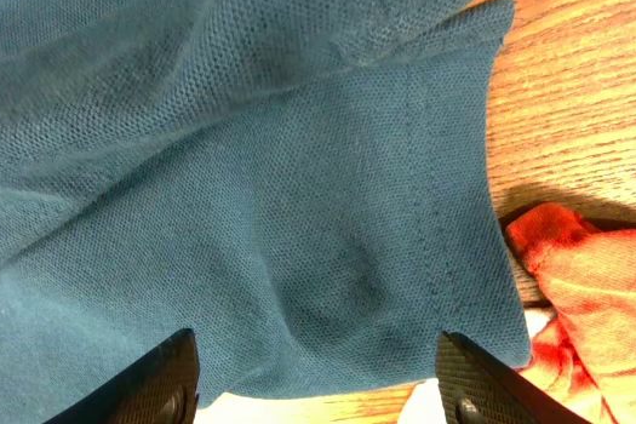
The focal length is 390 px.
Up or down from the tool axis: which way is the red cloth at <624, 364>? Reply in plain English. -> To aim directly at the red cloth at <624, 364>, the end effector must shift, in its own frame, down.
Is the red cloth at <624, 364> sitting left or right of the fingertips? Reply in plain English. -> The lateral correction needed for the red cloth at <624, 364> is to the right.
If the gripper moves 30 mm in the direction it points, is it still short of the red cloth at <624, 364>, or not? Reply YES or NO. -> NO
